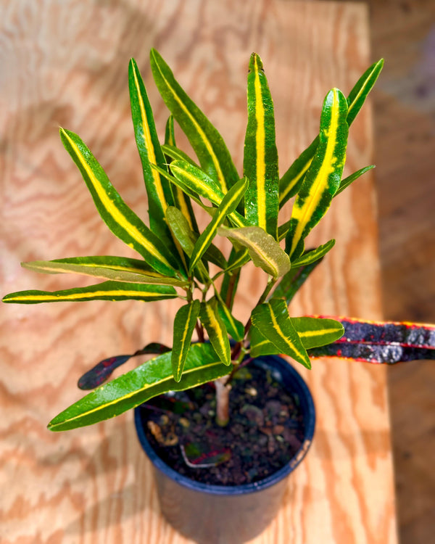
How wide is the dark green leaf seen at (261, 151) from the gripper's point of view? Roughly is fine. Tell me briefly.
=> Around 2 cm across.
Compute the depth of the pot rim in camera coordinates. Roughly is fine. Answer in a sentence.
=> It's roughly 69 cm from the lens.
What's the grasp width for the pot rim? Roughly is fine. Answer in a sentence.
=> I'd say 12 cm.
